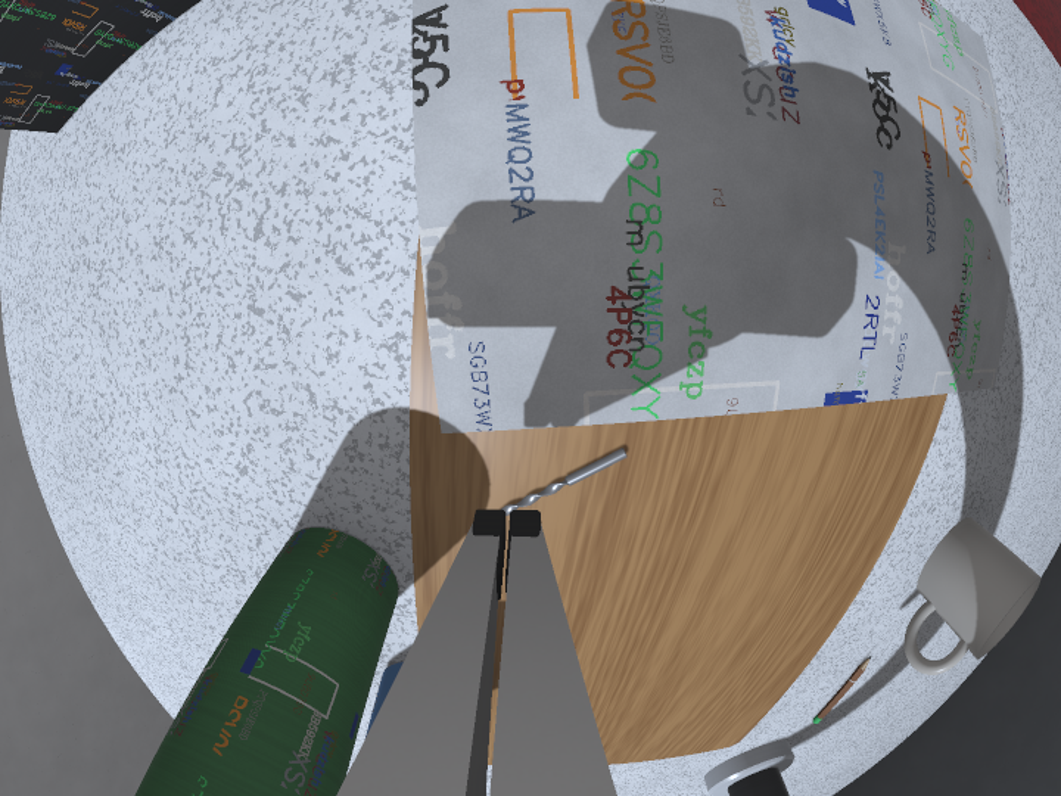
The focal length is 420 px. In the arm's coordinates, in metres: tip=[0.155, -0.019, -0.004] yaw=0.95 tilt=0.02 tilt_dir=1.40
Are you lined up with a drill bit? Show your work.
Drill bit: at (569, 479)
Spot straight below the gripper: (511, 454)
Error right in the picture: about 0.020 m
Error up in the picture: about -0.008 m
Picture right, in the arm's axes = (cos(yaw), sin(yaw)) = (cos(0.95), sin(0.95)) = (0.582, 0.813)
Picture up, in the arm's axes = (-sin(yaw), cos(yaw)) = (-0.813, 0.582)
Move = error right * picture right + error up * picture up = 0.020 * (0.582, 0.813) + (-0.008) * (-0.813, 0.582) = (0.018, 0.012) m
Goal = tip + move = (0.155, -0.019) + (0.018, 0.012) = (0.173, -0.007) m
Length of the move = sqrt(0.018^2 + 0.012^2) = 0.022 m
Lined up (within 0.02 m)? 0.022 >= 0.02, so no
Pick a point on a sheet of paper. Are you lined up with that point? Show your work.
Sheet of paper: at (705, 207)
Spot straight below the gripper: (511, 454)
Error right in the picture: about 0.060 m
Error up in the picture: about 0.083 m
Picture right, in the arm's axes = (cos(yaw), sin(yaw)) = (cos(0.95), sin(0.95)) = (0.582, 0.813)
Picture up, in the arm's axes = (-sin(yaw), cos(yaw)) = (-0.813, 0.582)
Move = error right * picture right + error up * picture up = 0.060 * (0.582, 0.813) + 0.083 * (-0.813, 0.582) = (-0.033, 0.097) m
Goal = tip + move = (0.155, -0.019) + (-0.033, 0.097) = (0.122, 0.078) m
Length of the move = sqrt((-0.033)^2 + 0.097^2) = 0.102 m
Lined up (within 0.02 m)? 0.102 >= 0.02, so no
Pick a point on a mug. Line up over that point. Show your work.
Mug: at (954, 585)
Spot straight below the gripper: (511, 454)
Error right in the picture: about 0.272 m
Error up in the picture: about -0.092 m
Picture right, in the arm's axes = (cos(yaw), sin(yaw)) = (cos(0.95), sin(0.95)) = (0.582, 0.813)
Picture up, in the arm's axes = (-sin(yaw), cos(yaw)) = (-0.813, 0.582)
Move = error right * picture right + error up * picture up = 0.272 * (0.582, 0.813) + (-0.092) * (-0.813, 0.582) = (0.233, 0.168) m
Goal = tip + move = (0.155, -0.019) + (0.233, 0.168) = (0.388, 0.149) m
Length of the move = sqrt(0.233^2 + 0.168^2) = 0.287 m
Already lined up (within 0.02 m)? 0.287 >= 0.02, so no
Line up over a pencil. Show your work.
Pencil: at (842, 690)
Spot straight below the gripper: (511, 454)
Error right in the picture: about 0.264 m
Error up in the picture: about -0.230 m
Picture right, in the arm's axes = (cos(yaw), sin(yaw)) = (cos(0.95), sin(0.95)) = (0.582, 0.813)
Picture up, in the arm's axes = (-sin(yaw), cos(yaw)) = (-0.813, 0.582)
Move = error right * picture right + error up * picture up = 0.264 * (0.582, 0.813) + (-0.230) * (-0.813, 0.582) = (0.341, 0.081) m
Goal = tip + move = (0.155, -0.019) + (0.341, 0.081) = (0.496, 0.062) m
Length of the move = sqrt(0.341^2 + 0.081^2) = 0.350 m
Already lined up (within 0.02 m)? 0.350 >= 0.02, so no
